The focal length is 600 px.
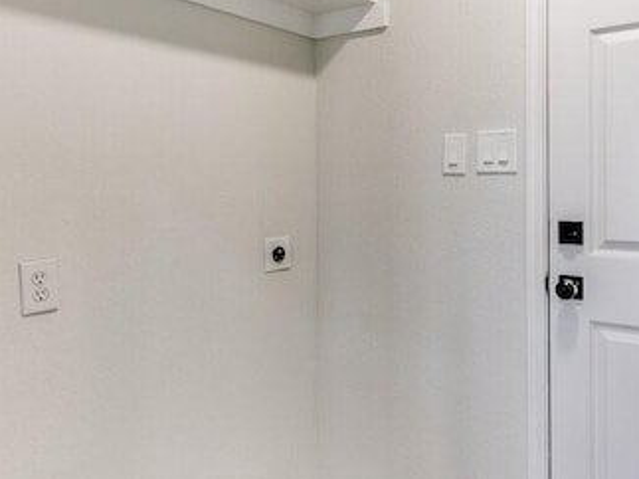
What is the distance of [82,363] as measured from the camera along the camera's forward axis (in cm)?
160

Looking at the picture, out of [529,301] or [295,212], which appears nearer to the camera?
[529,301]

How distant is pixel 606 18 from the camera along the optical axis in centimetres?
146

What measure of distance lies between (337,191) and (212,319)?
0.61 metres

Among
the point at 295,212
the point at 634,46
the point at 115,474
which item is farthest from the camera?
the point at 295,212

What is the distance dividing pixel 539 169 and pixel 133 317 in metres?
1.18

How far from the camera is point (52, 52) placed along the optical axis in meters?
1.48

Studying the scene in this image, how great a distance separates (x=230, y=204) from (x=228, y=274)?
22 centimetres

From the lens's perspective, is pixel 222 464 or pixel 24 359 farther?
pixel 222 464

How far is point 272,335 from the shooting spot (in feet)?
6.79

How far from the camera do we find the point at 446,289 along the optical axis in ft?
6.11

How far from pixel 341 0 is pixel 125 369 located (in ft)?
4.24

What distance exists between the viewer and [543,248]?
163 cm

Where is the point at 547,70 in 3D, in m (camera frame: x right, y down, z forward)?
(0.64, -0.47, 1.58)

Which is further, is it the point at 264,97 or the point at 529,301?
the point at 264,97

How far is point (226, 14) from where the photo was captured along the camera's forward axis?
1.84 m

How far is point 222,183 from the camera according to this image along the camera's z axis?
188 centimetres

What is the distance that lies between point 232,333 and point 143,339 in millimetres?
309

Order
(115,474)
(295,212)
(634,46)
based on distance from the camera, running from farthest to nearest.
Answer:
(295,212), (115,474), (634,46)

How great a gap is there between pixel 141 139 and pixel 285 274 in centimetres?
69

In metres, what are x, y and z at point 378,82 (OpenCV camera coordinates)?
(0.20, -0.53, 1.97)

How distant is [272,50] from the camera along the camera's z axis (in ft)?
6.53

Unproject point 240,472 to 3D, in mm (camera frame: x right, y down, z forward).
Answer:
(-239, 726, 2002)
